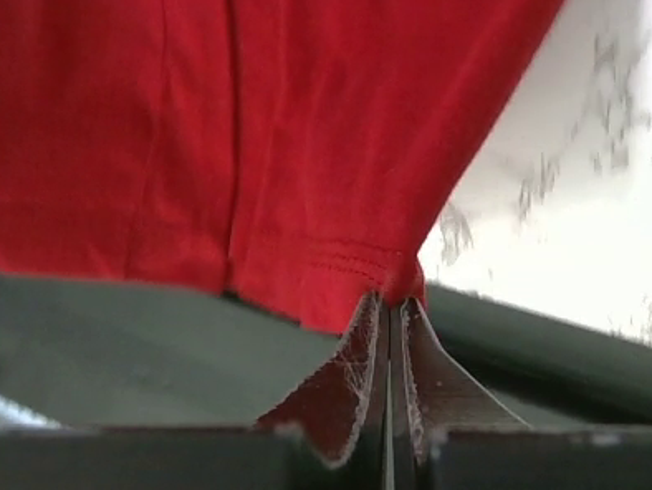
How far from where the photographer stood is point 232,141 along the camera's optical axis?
26.0 centimetres

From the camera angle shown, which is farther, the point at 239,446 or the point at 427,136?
the point at 427,136

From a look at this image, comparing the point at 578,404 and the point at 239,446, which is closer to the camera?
the point at 239,446

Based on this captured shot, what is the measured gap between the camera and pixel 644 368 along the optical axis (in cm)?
21.6

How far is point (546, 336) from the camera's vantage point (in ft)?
0.756

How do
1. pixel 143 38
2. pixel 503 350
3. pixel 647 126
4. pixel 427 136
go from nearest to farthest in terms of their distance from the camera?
pixel 647 126 < pixel 427 136 < pixel 503 350 < pixel 143 38

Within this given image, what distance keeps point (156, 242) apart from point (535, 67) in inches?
6.63

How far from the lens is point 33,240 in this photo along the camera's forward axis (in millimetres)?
273

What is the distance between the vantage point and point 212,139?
0.264m

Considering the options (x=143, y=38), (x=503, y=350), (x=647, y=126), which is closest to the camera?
(x=647, y=126)

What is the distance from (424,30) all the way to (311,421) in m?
0.165

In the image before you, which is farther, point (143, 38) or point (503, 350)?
point (143, 38)

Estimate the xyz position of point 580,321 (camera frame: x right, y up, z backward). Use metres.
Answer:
(0.090, -0.027, -0.222)

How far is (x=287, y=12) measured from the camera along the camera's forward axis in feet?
0.759

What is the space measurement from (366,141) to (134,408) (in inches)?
8.09

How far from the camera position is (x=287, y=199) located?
252 millimetres

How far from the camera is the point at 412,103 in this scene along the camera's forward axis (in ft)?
0.717

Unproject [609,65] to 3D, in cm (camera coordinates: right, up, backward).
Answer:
(8.8, 5.6, -19.0)

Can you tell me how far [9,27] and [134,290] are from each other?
5.01 inches

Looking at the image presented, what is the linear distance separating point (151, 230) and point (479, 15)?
0.519ft

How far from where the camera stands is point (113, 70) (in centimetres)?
26.9

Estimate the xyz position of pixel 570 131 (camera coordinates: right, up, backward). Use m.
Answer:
(0.080, 0.037, -0.202)
